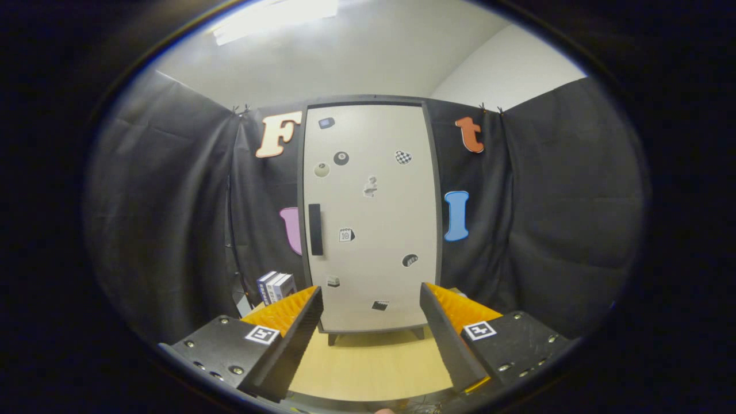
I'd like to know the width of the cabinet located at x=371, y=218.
37.1 cm.

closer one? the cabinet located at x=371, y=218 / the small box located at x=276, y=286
The cabinet.

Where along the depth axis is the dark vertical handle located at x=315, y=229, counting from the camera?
47.6 cm.

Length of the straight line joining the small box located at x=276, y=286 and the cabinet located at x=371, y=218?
53.7 cm.

